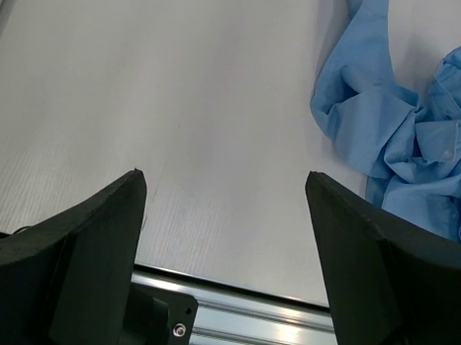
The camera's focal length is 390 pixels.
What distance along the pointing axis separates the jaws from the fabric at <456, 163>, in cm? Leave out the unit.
19.0

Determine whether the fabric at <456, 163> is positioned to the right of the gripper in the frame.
yes

